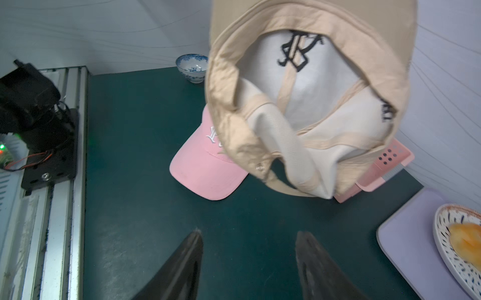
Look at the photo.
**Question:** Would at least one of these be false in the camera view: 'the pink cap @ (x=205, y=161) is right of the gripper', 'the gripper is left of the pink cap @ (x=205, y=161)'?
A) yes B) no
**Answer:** A

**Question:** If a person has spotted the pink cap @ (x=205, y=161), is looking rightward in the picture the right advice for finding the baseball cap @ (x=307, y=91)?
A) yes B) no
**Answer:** A

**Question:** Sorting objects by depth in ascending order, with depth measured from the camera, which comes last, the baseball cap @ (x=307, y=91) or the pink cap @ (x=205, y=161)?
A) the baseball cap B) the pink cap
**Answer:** B

